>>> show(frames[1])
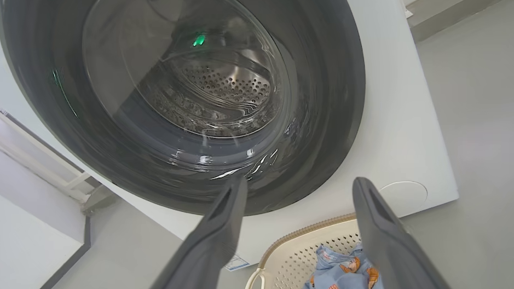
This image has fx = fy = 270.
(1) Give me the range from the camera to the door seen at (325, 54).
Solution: Looks like 318 mm.
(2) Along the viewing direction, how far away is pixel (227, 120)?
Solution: Estimated at 512 mm.
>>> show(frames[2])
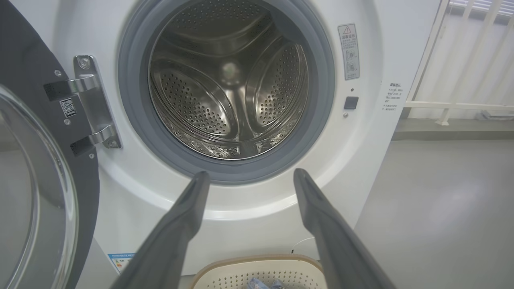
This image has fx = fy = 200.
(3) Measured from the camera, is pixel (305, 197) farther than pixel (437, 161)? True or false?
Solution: false
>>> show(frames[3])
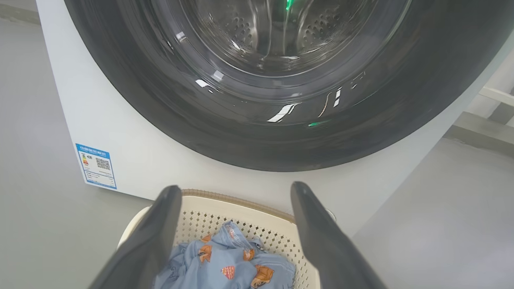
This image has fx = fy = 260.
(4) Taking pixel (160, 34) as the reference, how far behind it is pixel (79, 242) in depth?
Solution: Pixel (79, 242) is farther by 111 mm.
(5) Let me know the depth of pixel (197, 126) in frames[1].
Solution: 529 mm from the camera.
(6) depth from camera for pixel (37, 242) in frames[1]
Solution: It's roughly 1547 mm from the lens.
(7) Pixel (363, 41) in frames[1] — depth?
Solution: The depth is 341 mm.
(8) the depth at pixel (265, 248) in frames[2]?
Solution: 487 mm or so.
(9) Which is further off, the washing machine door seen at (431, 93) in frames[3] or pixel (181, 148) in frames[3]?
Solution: It's pixel (181, 148) in frames[3].
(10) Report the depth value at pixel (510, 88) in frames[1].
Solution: Estimated at 619 mm.
